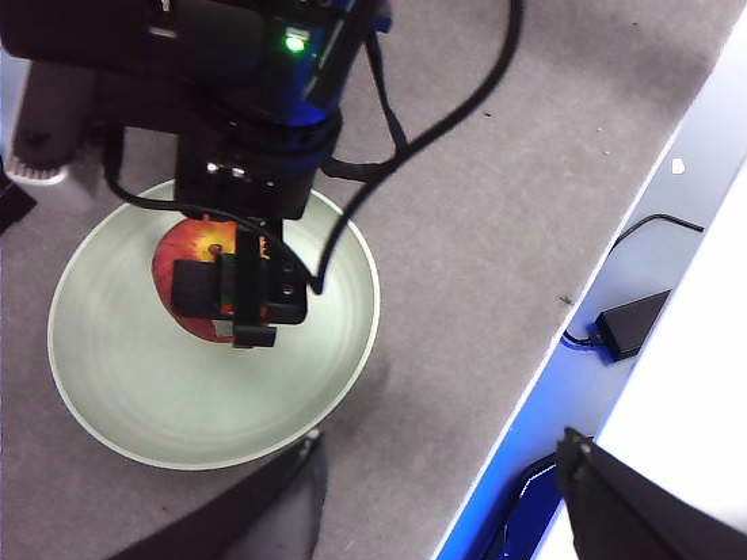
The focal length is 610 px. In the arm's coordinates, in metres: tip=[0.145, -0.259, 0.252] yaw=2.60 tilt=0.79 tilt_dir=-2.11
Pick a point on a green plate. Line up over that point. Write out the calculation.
Green plate: pixel (134, 393)
Where the gripper would land: (444, 550)
Gap right in the image ≈ -0.190 m
Gap up in the image ≈ 0.090 m
Image right, in the arm's axes = (cos(yaw), sin(yaw)) = (cos(2.60), sin(2.60)) = (-0.857, 0.516)
Image up, in the arm's axes = (-sin(yaw), cos(yaw)) = (-0.516, -0.857)
Move = gap right × image right + gap up × image up = -0.190 × (-0.857, 0.516) + 0.090 × (-0.516, -0.857) = (0.116, -0.175) m
Target = tip + move = (0.145, -0.259) + (0.116, -0.175) = (0.261, -0.434) m
Length of the move = √(0.116² + (-0.175)²) = 0.210 m
Lined up to begin with (within 0.02 m)? 0.210 ≥ 0.02, so no
